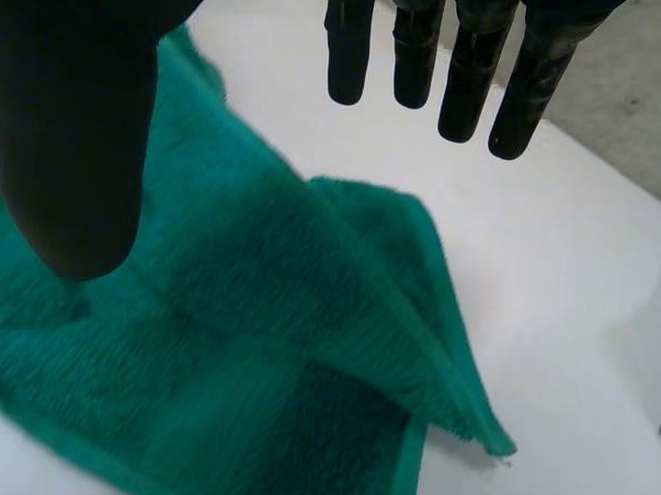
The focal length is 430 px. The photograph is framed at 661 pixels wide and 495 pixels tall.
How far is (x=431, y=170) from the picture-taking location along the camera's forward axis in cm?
37.6

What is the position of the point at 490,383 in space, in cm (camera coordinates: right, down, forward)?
(8.8, 7.5, 23.8)

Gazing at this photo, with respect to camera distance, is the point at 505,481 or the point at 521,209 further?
the point at 521,209

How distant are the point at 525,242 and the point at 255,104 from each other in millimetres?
246

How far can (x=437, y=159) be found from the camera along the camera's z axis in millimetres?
395

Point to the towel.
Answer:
[263,297]

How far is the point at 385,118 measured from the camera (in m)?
0.412

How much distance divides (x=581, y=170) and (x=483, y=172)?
199 mm

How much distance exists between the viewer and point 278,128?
1.100ft

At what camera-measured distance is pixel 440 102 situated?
497mm

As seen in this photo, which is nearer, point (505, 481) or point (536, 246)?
point (505, 481)

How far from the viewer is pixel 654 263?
41.4 centimetres

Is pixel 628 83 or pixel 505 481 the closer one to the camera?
pixel 505 481

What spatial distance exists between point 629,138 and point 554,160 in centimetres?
14.4

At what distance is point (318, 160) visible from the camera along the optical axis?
32.5cm

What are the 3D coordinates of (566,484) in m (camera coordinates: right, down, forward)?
(0.117, 0.118, 0.214)

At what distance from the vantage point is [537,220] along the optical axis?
0.384 metres

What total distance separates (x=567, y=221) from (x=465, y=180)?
4.37 inches
